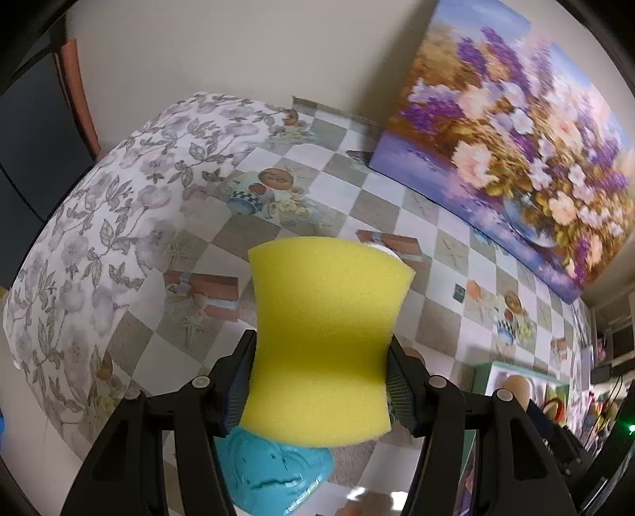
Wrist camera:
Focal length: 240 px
What distance is there between the yellow sponge @ (322, 337) and the spot at (300, 168)? No need to be exact. Spell it out.
=> thirty-one centimetres
What distance is there between the spot at (462, 290) and the spot at (143, 116)? No need to be exact. Spell it out.
=> one hundred three centimetres
What distance is there between the spot at (395, 80) and the spot at (381, 335)? No need to be exact. Spell it out.
=> forty-four centimetres
What distance is there between the spot at (312, 294) and the spot at (483, 319)? No need to be exact. Spell it out.
=> thirty-one centimetres
the depth at the spot at (143, 116)? No need to be exact. Spell it out.
=> fifty-six centimetres
Is the yellow sponge @ (322, 337) nearer the camera than the spot at (462, 290) is? (Y/N)
=> Y
